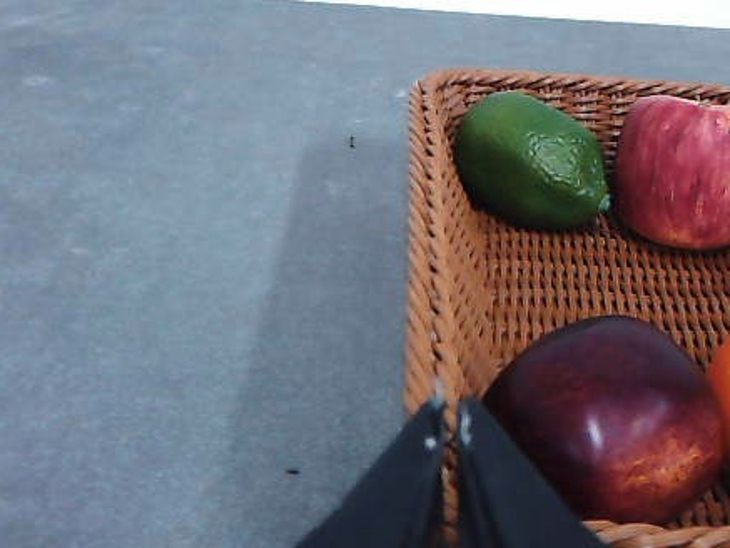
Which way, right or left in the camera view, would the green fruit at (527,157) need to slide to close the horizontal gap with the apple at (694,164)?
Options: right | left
right
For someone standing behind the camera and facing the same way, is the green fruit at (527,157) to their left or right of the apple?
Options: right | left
left
